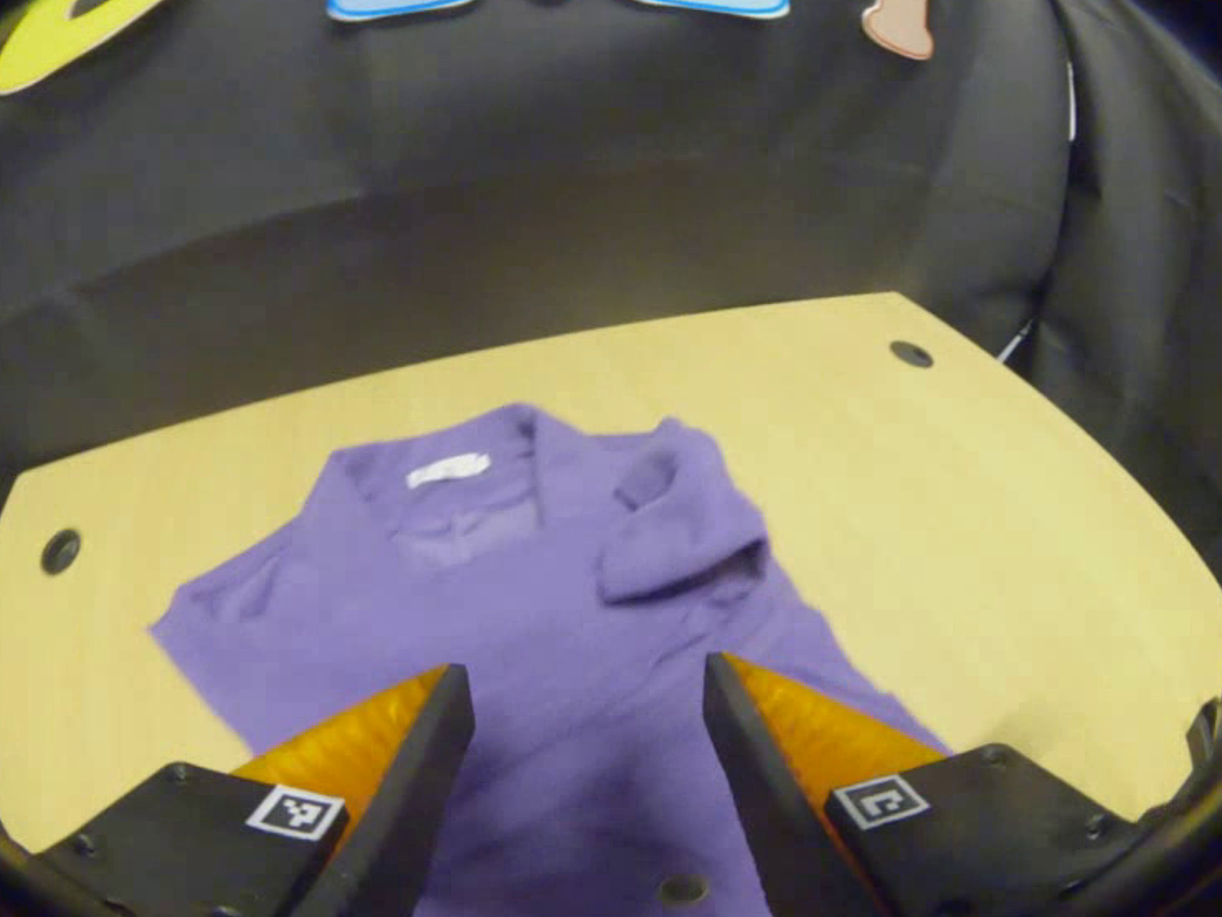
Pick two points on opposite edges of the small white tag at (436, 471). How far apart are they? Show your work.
Actual size ≈ 6.4 cm
Endpoints: (407, 477), (491, 460)
Size in pixels = sqrt((491 - 407)^2 + (477 - 460)^2) = 86 px
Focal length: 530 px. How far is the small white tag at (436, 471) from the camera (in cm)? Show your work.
Distance = focal length * actual size / size in pixels = 530 * 6.4 / 86 = 39.4 cm
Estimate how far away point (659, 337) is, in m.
0.54
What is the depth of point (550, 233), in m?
0.46
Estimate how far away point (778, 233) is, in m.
0.53
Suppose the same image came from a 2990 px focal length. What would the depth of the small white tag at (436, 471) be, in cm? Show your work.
Distance = focal length * actual size / size in pixels = 2990 * 6.4 / 86 = 222.5 cm
